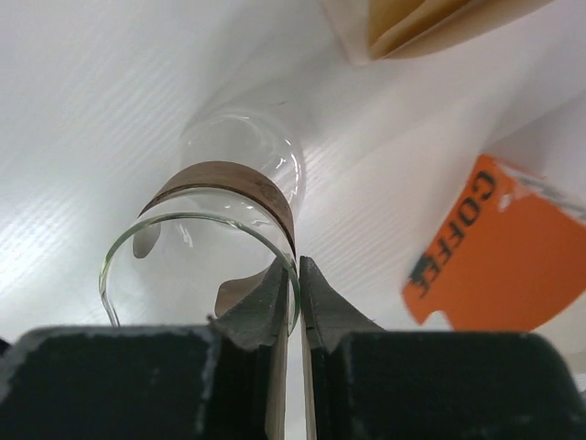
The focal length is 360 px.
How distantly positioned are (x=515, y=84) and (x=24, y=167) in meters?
0.331

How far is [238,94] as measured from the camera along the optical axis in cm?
22.5

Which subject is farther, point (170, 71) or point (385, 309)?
point (385, 309)

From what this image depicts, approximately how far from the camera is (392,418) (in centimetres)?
2.9

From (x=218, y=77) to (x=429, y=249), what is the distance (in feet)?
0.621

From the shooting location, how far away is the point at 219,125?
23.3 cm

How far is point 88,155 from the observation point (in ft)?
0.786

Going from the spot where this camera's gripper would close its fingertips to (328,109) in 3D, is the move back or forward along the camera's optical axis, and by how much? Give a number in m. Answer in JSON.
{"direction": "forward", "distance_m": 0.081}

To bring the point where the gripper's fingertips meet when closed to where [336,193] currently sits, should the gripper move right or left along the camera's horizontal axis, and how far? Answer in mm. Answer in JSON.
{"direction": "right", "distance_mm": 29}

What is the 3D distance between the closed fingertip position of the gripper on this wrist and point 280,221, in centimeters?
1.8

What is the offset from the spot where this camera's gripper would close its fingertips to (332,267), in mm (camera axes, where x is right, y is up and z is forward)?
(30, -19, 137)

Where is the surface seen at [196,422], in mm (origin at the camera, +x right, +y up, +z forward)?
(-8, -16, 29)

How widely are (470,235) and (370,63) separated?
0.404 ft

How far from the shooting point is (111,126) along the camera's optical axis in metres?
0.232

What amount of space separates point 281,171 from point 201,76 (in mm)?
78

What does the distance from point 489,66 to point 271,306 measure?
0.217 meters

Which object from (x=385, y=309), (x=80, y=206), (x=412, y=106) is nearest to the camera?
(x=412, y=106)

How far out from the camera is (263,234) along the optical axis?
14.0 centimetres

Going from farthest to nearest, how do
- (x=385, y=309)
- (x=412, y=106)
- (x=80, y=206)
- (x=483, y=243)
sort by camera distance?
(x=385, y=309), (x=80, y=206), (x=412, y=106), (x=483, y=243)

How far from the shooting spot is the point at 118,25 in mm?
205

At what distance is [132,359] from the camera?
0.032 metres

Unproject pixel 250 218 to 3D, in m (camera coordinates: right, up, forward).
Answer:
(-0.018, 0.002, 0.140)

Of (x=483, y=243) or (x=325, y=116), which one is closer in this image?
(x=483, y=243)

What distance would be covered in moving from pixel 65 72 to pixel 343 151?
180 mm

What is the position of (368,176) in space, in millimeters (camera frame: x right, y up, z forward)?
(50, 32, 252)

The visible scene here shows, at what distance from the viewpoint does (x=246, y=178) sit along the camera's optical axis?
6.04 inches

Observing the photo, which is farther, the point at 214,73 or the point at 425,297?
the point at 425,297
